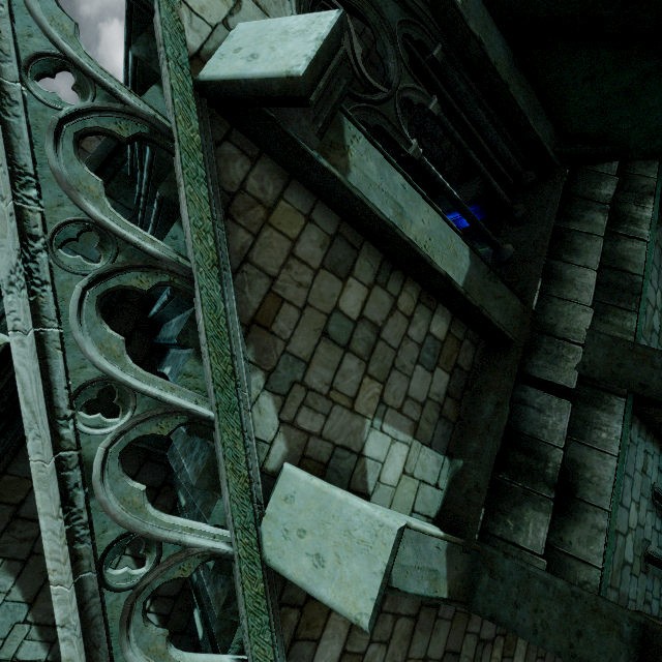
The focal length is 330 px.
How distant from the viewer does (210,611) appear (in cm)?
322

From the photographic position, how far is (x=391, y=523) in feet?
8.54

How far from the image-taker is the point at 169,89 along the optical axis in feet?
8.21

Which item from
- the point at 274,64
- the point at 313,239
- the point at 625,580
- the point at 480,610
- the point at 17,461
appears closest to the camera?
the point at 274,64

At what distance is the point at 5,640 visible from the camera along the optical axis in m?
3.81

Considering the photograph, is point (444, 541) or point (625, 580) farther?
point (625, 580)

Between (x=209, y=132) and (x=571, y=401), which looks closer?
(x=209, y=132)

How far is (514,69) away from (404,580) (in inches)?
262

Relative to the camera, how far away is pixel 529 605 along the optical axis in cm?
359

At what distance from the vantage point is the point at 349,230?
356 cm

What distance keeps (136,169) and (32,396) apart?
11.3 feet

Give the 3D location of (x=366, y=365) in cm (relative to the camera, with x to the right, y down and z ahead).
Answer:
(39, 38, 361)

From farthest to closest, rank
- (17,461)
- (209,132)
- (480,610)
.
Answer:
(17,461) > (480,610) > (209,132)

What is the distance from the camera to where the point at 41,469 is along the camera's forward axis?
198 cm

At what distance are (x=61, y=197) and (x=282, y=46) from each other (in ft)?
6.17

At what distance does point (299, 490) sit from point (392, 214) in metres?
2.75

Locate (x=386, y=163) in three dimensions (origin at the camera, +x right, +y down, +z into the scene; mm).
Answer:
(554, -1673, 3314)

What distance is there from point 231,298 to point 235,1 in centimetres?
251

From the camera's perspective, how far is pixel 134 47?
2588 mm

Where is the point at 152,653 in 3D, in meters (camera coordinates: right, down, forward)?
(-1.28, 2.31, 2.37)

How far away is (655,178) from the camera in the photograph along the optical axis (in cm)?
534

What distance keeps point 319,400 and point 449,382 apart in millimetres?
1970
